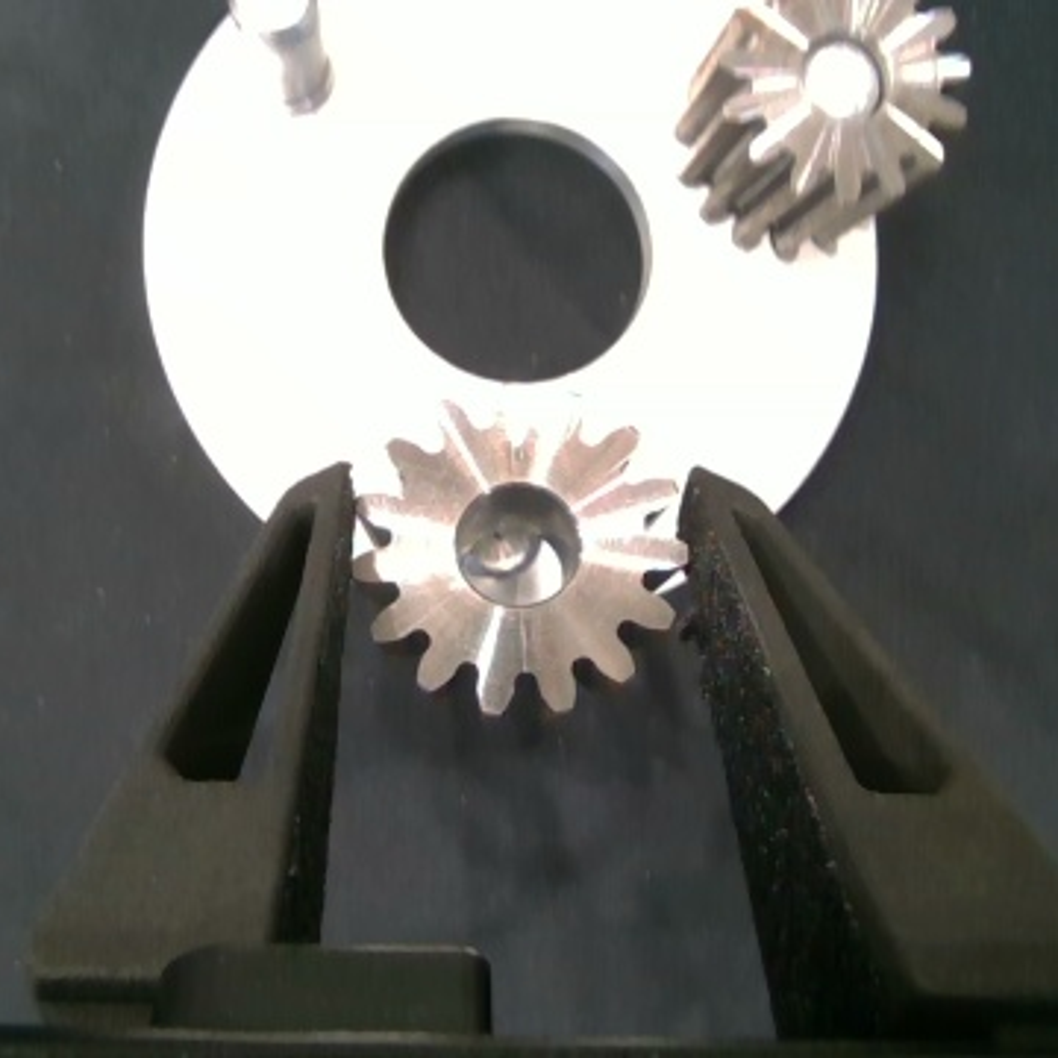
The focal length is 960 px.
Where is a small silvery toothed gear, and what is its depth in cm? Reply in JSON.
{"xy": [818, 113], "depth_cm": 14.5}
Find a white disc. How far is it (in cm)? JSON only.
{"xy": [307, 377], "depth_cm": 17.1}
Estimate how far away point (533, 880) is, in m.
0.179
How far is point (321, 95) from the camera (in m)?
0.172
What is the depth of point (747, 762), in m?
0.098
